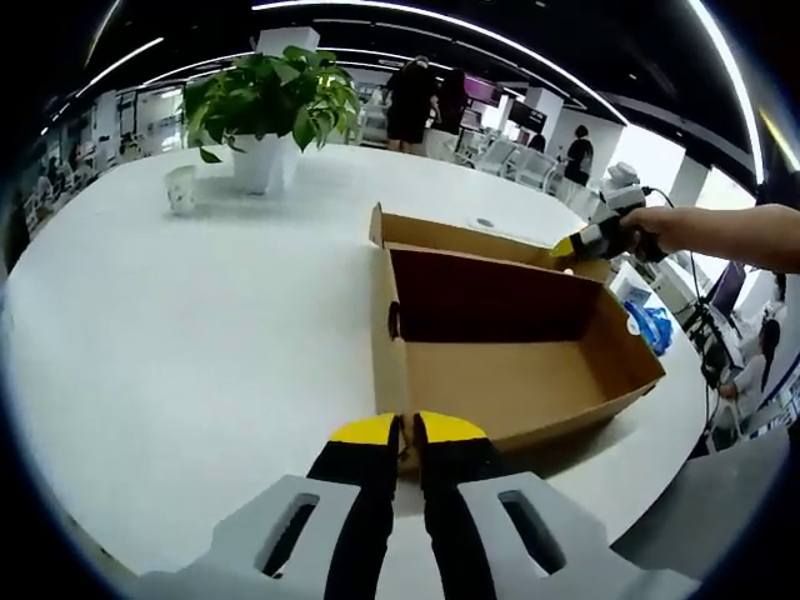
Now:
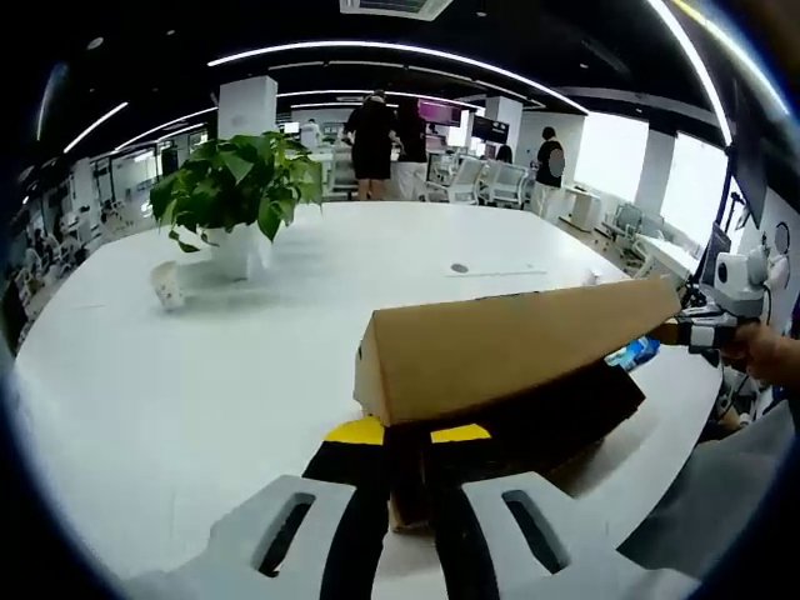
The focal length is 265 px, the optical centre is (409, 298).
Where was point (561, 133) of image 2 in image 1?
[595, 135]
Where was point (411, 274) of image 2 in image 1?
[436, 217]
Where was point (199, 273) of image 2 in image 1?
[215, 185]
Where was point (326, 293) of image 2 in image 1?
[347, 216]
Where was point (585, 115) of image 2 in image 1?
[624, 125]
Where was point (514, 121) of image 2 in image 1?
[552, 114]
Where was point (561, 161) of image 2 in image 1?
[589, 162]
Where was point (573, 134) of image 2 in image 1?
[607, 140]
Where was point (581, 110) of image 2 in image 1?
[621, 119]
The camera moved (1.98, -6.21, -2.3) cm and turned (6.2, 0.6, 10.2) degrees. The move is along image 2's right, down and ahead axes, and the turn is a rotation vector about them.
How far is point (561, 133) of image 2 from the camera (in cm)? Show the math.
In image 1: (595, 135)
Lens distortion: too large to triangulate
Depth by eye ≈ 445.3 cm
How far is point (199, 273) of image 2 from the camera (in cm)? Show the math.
In image 1: (215, 185)
Lens distortion: too large to triangulate
Depth by eye ≈ 48.3 cm
